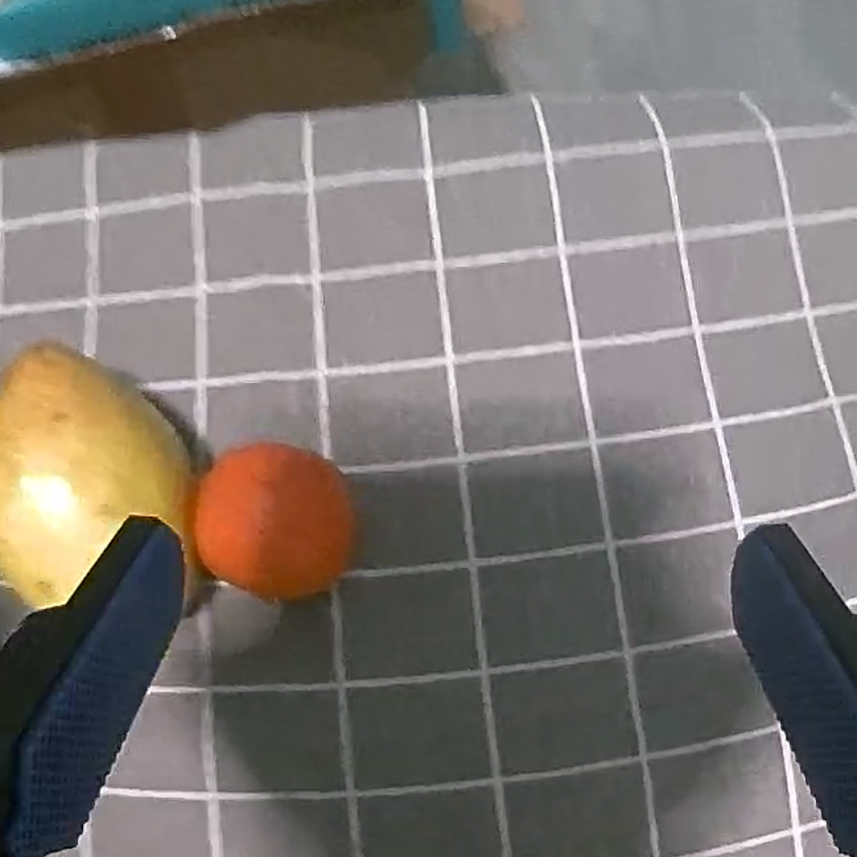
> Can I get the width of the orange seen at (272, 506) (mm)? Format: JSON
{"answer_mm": 42}
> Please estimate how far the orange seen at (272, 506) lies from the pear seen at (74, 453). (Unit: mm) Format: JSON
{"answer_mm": 52}
